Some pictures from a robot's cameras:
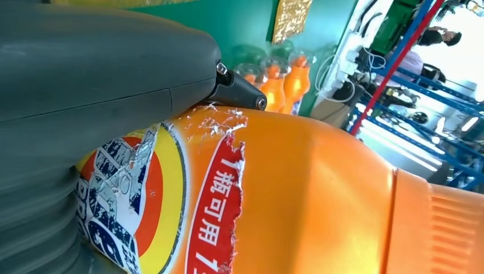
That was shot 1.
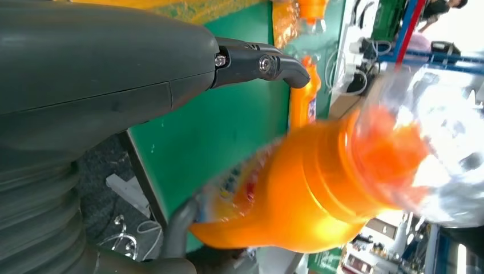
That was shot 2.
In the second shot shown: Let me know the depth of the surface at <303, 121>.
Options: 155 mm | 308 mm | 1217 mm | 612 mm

612 mm

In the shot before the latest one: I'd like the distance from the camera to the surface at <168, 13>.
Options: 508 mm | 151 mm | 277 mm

277 mm

